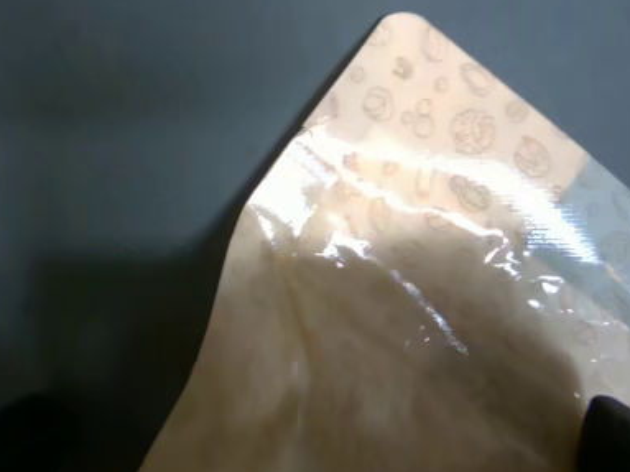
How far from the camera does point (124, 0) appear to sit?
0.086 m

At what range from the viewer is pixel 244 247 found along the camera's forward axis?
0.304 ft

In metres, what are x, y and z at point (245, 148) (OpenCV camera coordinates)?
(-0.012, -0.015, 0.092)

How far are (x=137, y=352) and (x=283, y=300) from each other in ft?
0.095

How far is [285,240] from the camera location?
92mm

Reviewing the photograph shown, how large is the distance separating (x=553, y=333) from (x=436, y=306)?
0.022 m

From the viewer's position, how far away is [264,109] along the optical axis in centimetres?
9.1

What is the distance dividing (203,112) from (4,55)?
0.033 meters

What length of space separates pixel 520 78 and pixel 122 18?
6.9cm

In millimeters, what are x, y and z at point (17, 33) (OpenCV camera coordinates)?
(-48, -33, 85)

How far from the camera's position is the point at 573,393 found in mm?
96

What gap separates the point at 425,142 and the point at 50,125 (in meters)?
0.064

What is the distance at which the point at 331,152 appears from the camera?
93mm

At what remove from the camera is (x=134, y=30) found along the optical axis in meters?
0.087

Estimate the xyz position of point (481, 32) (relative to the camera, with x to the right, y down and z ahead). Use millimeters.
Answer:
(29, -35, 93)

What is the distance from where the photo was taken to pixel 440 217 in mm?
93

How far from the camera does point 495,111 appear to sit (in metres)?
0.095
